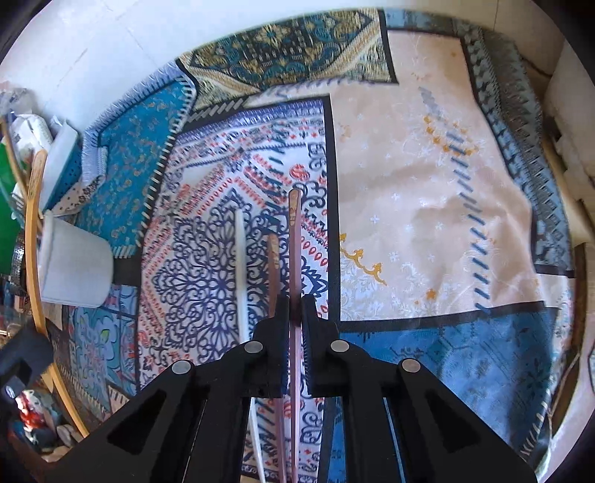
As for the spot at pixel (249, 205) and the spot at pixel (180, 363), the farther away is the spot at pixel (249, 205).
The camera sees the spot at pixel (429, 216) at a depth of 13.4 centimeters.
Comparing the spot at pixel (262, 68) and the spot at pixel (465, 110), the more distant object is the spot at pixel (262, 68).
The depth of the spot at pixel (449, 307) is 11.6 centimeters.
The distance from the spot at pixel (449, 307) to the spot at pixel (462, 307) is 1.1 centimeters.
